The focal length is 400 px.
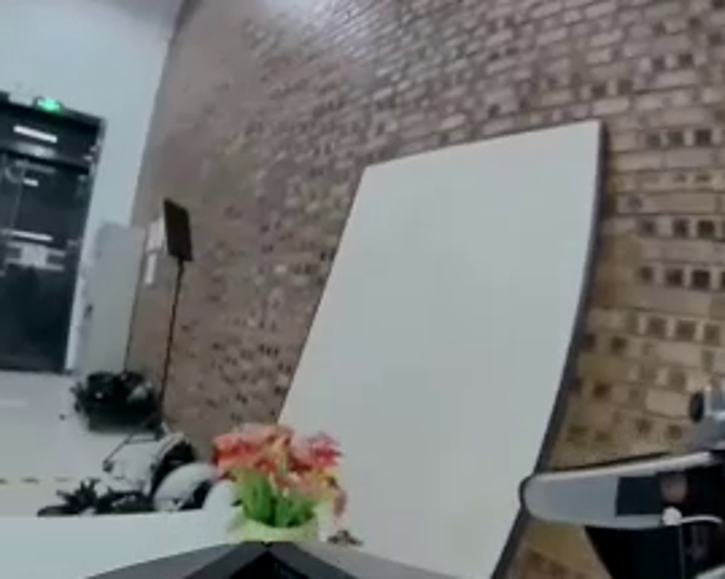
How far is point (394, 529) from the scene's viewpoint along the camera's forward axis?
3.137 feet

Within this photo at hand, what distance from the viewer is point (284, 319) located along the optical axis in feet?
6.456

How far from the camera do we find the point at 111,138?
14.218ft

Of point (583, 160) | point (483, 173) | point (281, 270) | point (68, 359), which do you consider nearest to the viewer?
point (583, 160)

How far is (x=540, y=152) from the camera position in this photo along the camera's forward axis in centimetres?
117.4

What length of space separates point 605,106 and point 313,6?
195.9cm

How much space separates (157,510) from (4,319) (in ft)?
12.584

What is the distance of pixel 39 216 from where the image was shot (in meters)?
3.787

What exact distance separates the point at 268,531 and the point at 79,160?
525.5 centimetres

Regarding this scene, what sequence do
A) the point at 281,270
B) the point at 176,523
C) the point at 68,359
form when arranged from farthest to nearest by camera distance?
the point at 68,359, the point at 281,270, the point at 176,523

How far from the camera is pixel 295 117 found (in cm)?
223.0

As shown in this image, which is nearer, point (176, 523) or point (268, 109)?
point (176, 523)

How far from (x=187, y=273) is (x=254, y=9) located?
2233 mm

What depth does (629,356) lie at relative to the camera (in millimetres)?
986

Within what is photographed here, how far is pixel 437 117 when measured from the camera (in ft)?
5.082

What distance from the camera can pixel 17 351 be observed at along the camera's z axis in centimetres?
359.5

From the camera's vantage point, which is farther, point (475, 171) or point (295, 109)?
point (295, 109)

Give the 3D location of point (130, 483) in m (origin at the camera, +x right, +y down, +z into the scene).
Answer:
(-1.290, 1.109, 1.892)

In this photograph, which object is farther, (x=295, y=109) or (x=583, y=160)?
(x=295, y=109)

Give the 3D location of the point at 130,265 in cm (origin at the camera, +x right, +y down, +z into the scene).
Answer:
(-235.2, -30.5, 374.8)

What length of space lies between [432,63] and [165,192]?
2.936 metres

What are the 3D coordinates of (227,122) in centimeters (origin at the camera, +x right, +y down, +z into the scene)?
(-95.4, -127.9, 286.4)

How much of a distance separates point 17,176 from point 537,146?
507.6cm
